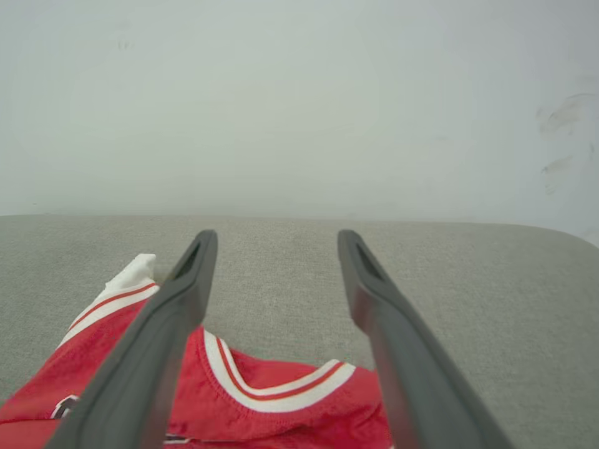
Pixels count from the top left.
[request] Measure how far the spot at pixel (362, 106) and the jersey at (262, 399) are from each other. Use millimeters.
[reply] 466 mm.
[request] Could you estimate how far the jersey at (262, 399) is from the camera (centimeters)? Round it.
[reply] 22 cm.
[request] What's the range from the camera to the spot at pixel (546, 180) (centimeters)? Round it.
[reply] 57 cm.
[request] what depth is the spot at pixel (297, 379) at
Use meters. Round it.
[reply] 0.23 m.
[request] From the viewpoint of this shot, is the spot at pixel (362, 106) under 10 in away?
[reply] No.
